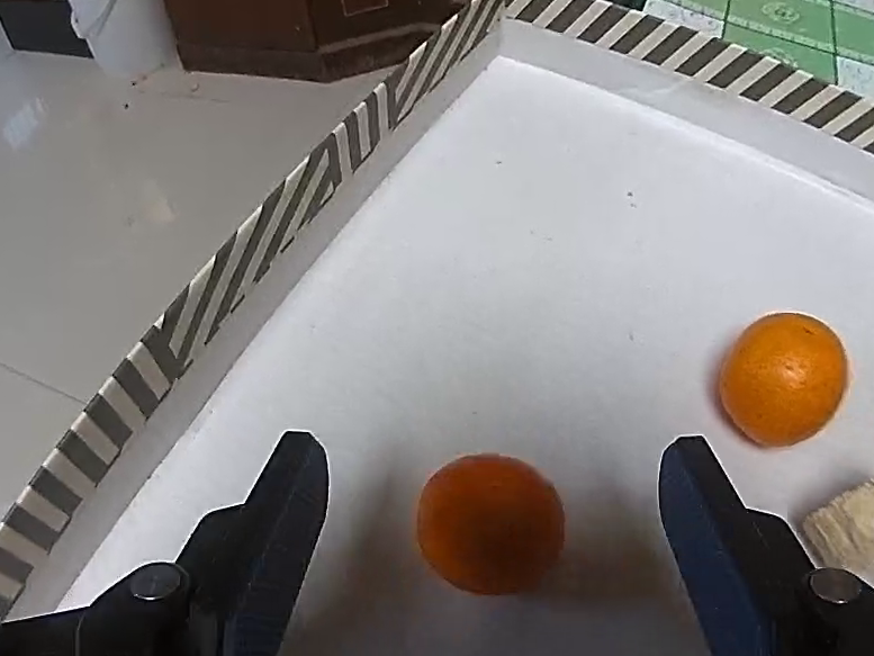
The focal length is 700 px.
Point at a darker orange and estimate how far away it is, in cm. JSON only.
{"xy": [489, 524], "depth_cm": 13.2}
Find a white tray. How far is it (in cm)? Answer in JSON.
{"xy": [613, 181], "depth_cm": 22.6}
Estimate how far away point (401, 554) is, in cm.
15.0
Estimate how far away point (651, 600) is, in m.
0.14
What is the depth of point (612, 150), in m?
0.23
